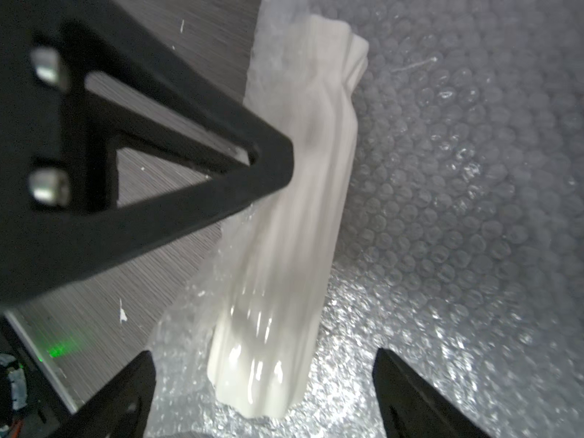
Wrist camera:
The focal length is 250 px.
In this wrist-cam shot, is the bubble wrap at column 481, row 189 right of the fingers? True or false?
true
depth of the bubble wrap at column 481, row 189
13.5 centimeters
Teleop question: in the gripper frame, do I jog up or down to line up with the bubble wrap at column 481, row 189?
up
